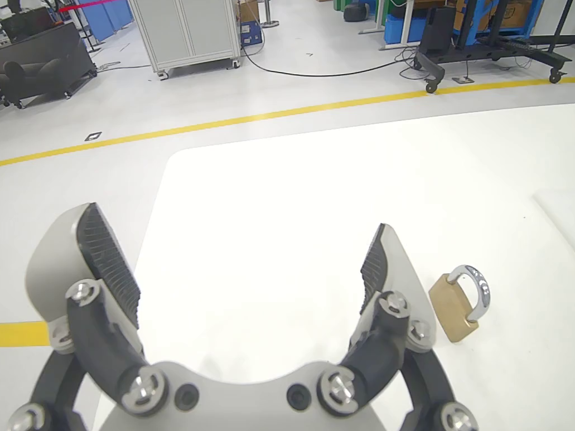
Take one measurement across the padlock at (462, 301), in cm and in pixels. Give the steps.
Physical span ≈ 4.3 cm
Endpoints: (447, 273), (476, 327)
Span in pixels = √((476 − 447)² + (327 − 273)²) = 61 px
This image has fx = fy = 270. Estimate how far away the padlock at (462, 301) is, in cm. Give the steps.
Distance = focal length × physical span / span in pixels = 270 × 4.3 / 61 = 19.0 cm
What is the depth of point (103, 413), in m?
0.208
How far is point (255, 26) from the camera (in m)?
3.330
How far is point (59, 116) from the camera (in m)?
2.705
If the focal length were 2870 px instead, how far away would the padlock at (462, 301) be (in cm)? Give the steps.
Distance = focal length × physical span / span in pixels = 2870 × 4.3 / 61 = 202.3 cm
